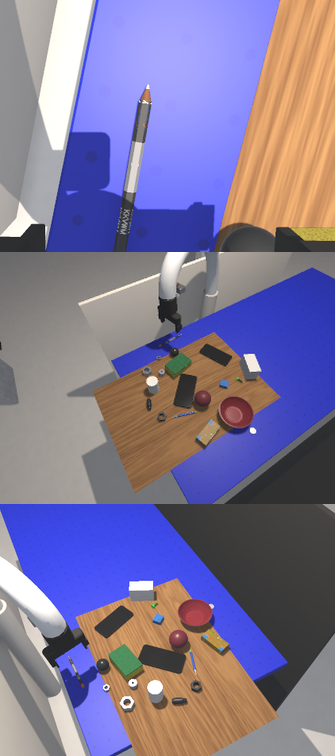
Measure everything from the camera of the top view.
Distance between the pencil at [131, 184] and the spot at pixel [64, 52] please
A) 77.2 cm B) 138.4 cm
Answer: A) 77.2 cm
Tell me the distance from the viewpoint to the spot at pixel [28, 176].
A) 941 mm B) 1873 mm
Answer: A) 941 mm
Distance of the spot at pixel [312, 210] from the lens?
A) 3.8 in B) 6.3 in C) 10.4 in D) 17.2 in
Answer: C) 10.4 in
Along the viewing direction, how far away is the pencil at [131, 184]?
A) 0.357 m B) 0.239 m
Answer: B) 0.239 m
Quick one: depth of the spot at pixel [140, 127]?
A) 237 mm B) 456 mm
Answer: A) 237 mm
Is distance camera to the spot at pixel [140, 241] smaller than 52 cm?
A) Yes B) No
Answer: A) Yes
